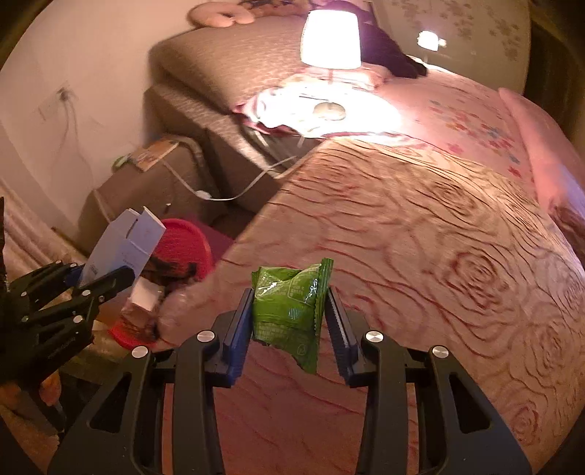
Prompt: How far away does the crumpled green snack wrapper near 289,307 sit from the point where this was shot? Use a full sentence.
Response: The crumpled green snack wrapper near 289,307 lies at roughly 0.104m from the camera.

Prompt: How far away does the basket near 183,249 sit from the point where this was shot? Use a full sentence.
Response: The basket near 183,249 lies at roughly 0.334m from the camera.

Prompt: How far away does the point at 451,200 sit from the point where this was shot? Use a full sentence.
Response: The point at 451,200 lies at roughly 0.200m from the camera.

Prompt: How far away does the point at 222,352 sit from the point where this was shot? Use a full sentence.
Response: The point at 222,352 lies at roughly 0.071m from the camera.

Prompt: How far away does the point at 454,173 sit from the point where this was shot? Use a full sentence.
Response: The point at 454,173 lies at roughly 0.230m from the camera.

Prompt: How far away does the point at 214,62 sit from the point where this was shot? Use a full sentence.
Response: The point at 214,62 lies at roughly 0.625m from the camera.

